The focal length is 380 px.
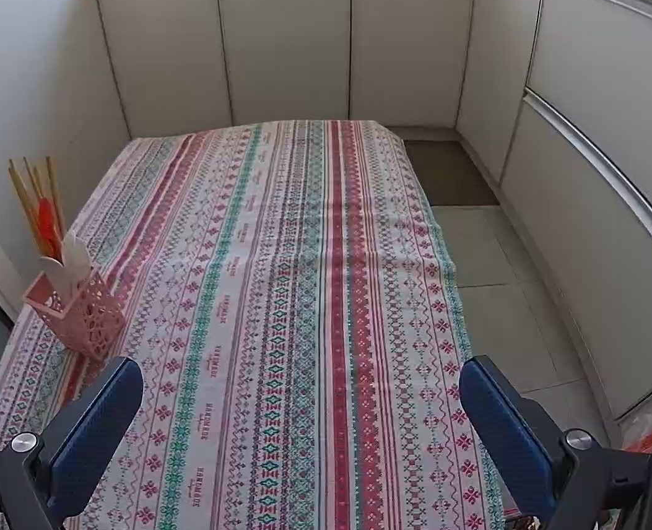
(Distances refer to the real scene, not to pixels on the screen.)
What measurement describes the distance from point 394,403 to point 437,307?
0.14 metres

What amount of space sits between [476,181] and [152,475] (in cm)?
125.6

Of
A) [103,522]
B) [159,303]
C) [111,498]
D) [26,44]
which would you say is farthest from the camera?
[26,44]

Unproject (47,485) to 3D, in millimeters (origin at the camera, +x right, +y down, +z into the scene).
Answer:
(-60, 50, 56)

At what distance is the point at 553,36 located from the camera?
63.5cm

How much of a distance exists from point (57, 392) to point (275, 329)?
28.5 cm

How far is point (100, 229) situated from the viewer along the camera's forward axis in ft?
1.83

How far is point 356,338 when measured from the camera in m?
0.43

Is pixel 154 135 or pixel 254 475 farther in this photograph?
pixel 154 135

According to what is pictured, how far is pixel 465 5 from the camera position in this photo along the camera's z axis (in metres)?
0.96

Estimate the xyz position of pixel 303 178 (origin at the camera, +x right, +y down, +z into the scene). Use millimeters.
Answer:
(-39, -150, 650)

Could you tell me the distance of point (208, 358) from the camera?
0.41 m

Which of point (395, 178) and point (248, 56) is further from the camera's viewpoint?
point (248, 56)

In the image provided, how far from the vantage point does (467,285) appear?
91.1cm

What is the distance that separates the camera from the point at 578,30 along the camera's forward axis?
21.51 inches

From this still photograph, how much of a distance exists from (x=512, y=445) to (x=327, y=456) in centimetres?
29.9

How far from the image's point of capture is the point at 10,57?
531 mm

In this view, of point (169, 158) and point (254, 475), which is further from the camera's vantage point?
point (169, 158)

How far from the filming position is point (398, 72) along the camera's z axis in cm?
114.8

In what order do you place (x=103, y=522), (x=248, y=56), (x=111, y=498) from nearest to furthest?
1. (x=103, y=522)
2. (x=111, y=498)
3. (x=248, y=56)

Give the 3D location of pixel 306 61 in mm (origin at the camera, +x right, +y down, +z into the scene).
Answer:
(-57, -655, 1102)

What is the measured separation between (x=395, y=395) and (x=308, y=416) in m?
0.09

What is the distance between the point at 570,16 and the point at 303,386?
871 millimetres
